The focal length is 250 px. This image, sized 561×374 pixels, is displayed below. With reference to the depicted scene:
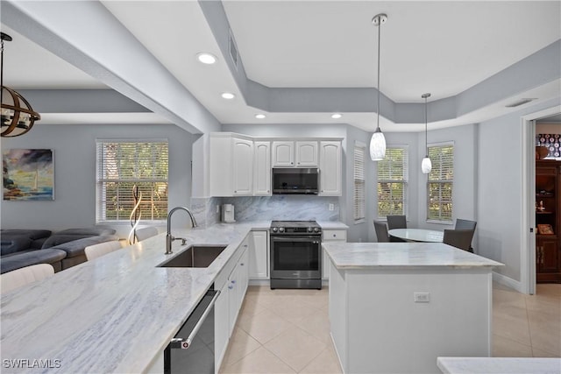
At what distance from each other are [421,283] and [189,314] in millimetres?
1650

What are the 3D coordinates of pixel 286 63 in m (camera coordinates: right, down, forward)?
(0.07, -1.50, 2.98)

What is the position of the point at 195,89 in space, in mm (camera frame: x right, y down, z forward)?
(-978, -1113, 2809)

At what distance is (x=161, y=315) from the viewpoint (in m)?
1.14

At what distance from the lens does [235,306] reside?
254 centimetres

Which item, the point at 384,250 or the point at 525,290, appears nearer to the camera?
the point at 384,250

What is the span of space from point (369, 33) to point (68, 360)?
9.96ft

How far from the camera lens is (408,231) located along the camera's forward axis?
13.3ft

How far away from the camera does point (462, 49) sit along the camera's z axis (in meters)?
2.66

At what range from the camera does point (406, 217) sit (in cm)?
496

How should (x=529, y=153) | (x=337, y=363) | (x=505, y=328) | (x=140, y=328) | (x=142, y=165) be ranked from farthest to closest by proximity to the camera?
(x=142, y=165)
(x=529, y=153)
(x=505, y=328)
(x=337, y=363)
(x=140, y=328)

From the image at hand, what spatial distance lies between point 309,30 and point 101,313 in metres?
2.65

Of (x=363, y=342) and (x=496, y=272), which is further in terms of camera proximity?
(x=496, y=272)

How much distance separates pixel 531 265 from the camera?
11.5 feet

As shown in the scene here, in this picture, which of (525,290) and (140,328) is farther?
(525,290)

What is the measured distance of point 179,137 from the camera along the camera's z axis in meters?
4.45

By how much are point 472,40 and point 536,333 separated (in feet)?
10.2

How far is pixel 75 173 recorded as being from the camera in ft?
14.6

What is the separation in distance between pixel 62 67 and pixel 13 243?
10.4 feet

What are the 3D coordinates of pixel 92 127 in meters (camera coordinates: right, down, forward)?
(-3.41, -1.08, 4.45)

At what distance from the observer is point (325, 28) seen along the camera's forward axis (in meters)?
2.31

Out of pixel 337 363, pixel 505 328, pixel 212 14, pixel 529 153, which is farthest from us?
pixel 529 153

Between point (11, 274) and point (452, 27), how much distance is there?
4028 millimetres
